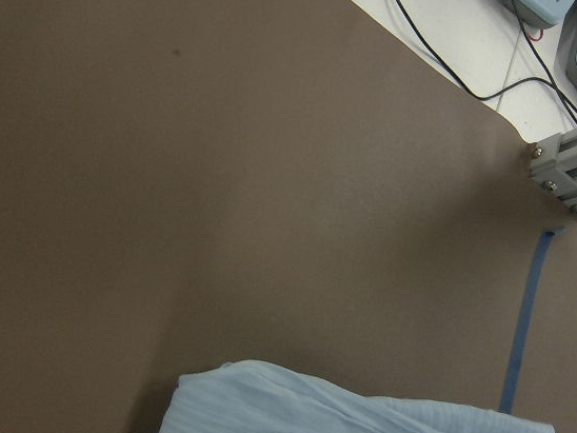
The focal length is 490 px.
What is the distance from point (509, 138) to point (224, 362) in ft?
0.88

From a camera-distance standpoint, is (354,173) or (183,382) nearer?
(183,382)

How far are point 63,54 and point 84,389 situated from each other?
6.26 inches

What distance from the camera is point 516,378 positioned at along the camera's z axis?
1.027 feet

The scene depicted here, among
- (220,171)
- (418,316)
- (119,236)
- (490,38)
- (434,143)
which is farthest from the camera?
(490,38)

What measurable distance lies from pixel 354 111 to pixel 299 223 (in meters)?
0.09

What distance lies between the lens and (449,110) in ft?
1.15

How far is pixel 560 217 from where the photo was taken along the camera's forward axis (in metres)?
0.37

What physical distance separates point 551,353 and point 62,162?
32.6 cm

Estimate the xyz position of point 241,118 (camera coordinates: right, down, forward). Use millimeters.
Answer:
(-26, -55, 277)

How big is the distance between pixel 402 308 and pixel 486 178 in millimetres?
125

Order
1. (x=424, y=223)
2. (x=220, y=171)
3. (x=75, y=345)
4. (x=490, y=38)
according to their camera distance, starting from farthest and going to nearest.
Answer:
(x=490, y=38)
(x=424, y=223)
(x=220, y=171)
(x=75, y=345)

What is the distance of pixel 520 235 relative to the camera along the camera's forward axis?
1.146 ft

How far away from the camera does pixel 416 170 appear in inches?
12.72

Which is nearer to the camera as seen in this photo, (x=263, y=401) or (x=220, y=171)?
(x=263, y=401)

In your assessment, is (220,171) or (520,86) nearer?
(220,171)

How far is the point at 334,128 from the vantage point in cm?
30.3

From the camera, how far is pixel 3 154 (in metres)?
0.22

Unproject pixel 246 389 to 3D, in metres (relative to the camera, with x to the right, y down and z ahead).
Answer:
(-0.020, 0.083, 0.234)

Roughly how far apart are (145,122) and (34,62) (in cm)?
5.7

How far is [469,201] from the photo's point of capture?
0.34m

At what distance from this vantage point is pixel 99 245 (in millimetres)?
226

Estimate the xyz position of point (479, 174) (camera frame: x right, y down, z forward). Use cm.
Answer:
(13.6, -3.0, 34.8)
